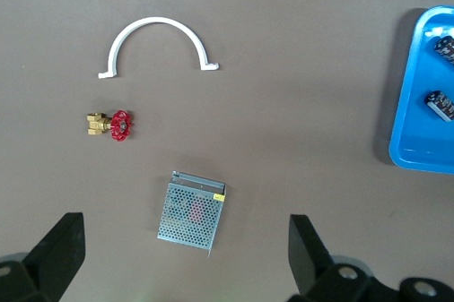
If the electrolytic capacitor at (451, 49) were stacked directly on top of the white curved plastic clip at (154, 20), which way would the electrolytic capacitor at (451, 49) have to shift sideways in the image: right or left?
Left.
Cutting a strip off one side of this photo to lose the electrolytic capacitor at (451, 49) but keep the white curved plastic clip at (154, 20), which side should I cut, left or right?
Right.
